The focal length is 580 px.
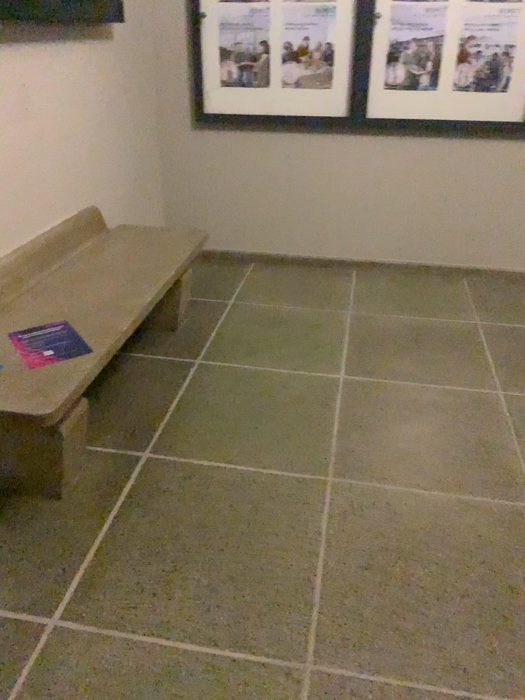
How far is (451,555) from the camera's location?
5.70 feet

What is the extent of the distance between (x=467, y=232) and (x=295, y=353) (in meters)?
1.53

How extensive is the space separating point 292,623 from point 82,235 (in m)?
1.97

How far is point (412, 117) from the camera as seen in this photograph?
333 centimetres

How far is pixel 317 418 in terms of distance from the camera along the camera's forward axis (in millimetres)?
2344

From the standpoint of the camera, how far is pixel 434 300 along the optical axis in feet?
11.0

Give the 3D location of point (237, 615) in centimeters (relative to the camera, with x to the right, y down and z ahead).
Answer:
(-6, 73, 155)

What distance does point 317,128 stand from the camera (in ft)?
11.4

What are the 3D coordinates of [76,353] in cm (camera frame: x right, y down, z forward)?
(-60, 3, 188)

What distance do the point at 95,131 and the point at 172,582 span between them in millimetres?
2155

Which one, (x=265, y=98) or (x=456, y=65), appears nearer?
(x=456, y=65)

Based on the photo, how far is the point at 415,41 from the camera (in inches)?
124

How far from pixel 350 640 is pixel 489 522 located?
646 mm

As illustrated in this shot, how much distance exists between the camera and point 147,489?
1974mm

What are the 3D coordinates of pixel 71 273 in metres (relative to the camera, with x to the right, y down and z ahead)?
(-0.81, -0.29, 2.46)

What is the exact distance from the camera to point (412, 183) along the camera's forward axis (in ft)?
11.5

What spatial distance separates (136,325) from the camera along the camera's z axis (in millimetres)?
2336

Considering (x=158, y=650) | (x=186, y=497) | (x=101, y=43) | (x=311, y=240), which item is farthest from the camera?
(x=311, y=240)

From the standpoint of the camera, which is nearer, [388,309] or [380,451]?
[380,451]

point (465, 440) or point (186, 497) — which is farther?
point (465, 440)

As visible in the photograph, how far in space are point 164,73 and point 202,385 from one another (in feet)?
6.74

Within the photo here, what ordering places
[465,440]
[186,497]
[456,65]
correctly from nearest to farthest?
[186,497] < [465,440] < [456,65]

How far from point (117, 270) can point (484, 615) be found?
1.85 m
